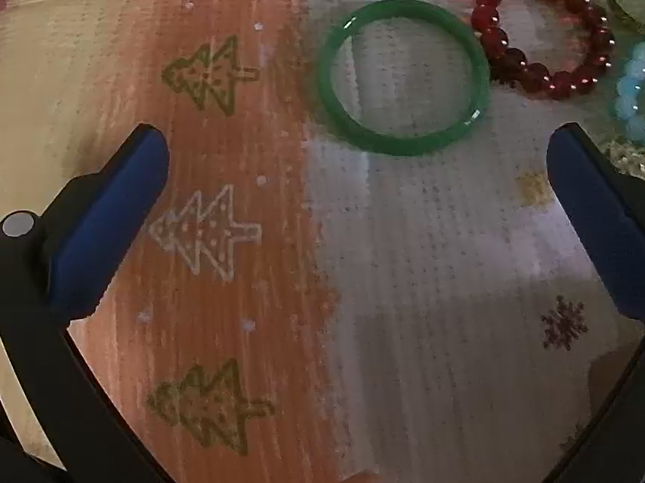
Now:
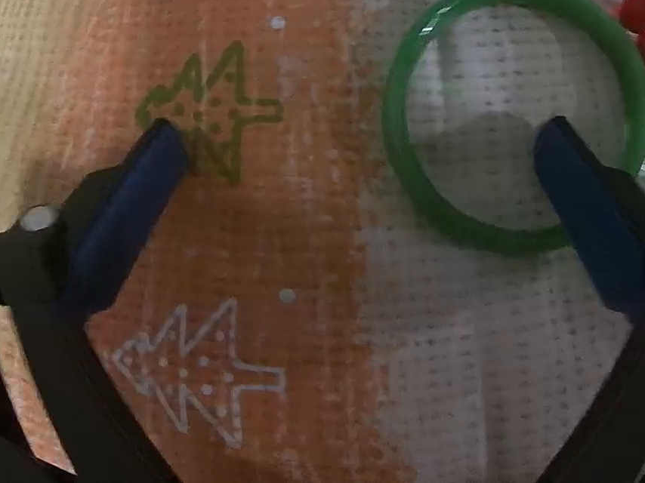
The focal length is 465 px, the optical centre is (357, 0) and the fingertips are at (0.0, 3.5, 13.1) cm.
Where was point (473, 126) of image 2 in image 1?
[373, 82]
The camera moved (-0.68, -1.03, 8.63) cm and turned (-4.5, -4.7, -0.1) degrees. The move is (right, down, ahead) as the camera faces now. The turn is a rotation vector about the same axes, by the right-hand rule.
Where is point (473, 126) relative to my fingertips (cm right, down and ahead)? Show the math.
Same point in image 1: (373, 82)
Lens distortion: small
Corrected for the turn = (373, 82) rotated by (4.5, 4.7, 0.1) degrees = (411, 45)
Disparity in y = 45 − 126 = -81 px
Pixels from centre = 45 − 0 = 45 px
Depth = (focal length × move down − pixels from centre × move ahead) ÷ disparity = (465 × (-1.03) − 45 × 8.63) ÷ (-81) = (-478.95 − 388.35) ÷ (-81) = -867.3 ÷ (-81) = 10.7 cm
Right of the camera ≈ 2.8 cm
Down from the camera ≈ 3.0 cm
Offset = (right, down, depth) − fingertips = (2.8, 3.0, 10.7) − (0.0, 3.5, 13.1) = (2.8, -0.5, -2.4) cm
Would the fingertips close on that exact spot? maybe
